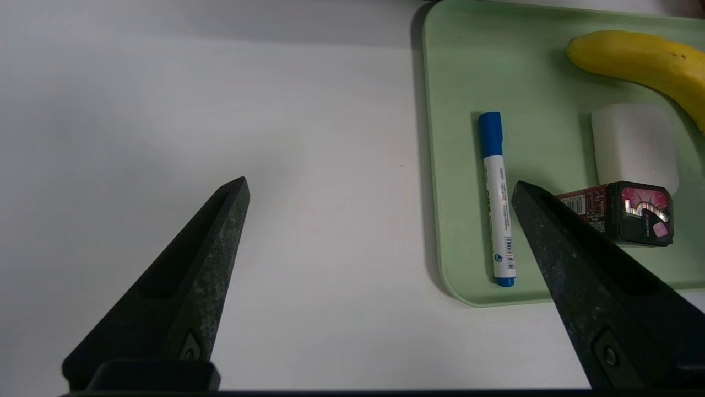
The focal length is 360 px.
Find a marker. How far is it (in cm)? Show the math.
Position in the image: (488, 122)
Edge pixels: (488, 112), (506, 286)
Size in the image = sqrt((506 - 488)**2 + (286 - 112)**2) = 175 px
Actual size ~ 14.3 cm
Distance = focal length * actual size / size in the image = 360 * 14.3 / 175 = 29.4 cm
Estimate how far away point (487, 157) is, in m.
0.297
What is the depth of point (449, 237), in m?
0.292
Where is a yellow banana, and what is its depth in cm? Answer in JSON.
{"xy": [642, 58], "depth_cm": 31.4}
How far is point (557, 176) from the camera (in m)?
0.318
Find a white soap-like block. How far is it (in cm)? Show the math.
Position in the image: (632, 133)
Edge pixels: (594, 154), (673, 146)
Size in the image = sqrt((673 - 594)**2 + (154 - 146)**2) = 79 px
Actual size ~ 6.7 cm
Distance = focal length * actual size / size in the image = 360 * 6.7 / 79 = 30.5 cm
